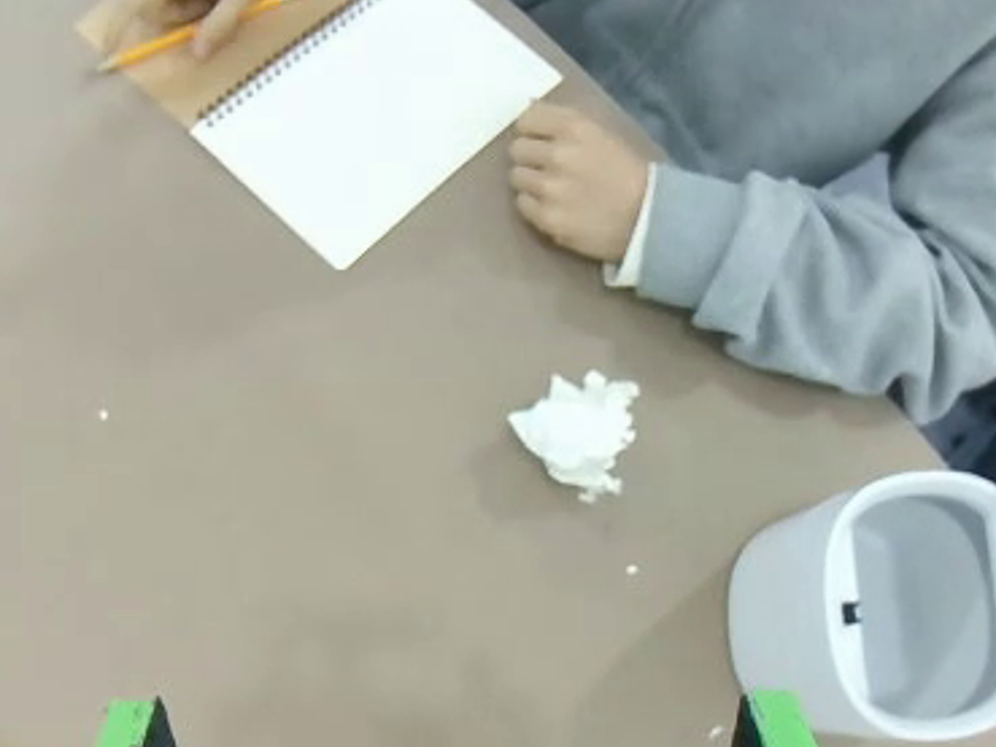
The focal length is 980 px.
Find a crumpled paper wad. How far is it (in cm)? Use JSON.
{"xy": [578, 432], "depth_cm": 54.0}
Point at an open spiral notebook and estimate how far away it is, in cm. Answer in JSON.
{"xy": [373, 109], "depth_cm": 60.6}
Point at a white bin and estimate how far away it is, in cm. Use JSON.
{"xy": [892, 613], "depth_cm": 57.7}
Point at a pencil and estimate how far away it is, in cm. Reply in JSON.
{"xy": [147, 52], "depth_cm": 58.6}
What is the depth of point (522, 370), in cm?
58.9
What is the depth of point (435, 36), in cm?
62.4
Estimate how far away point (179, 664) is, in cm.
52.1
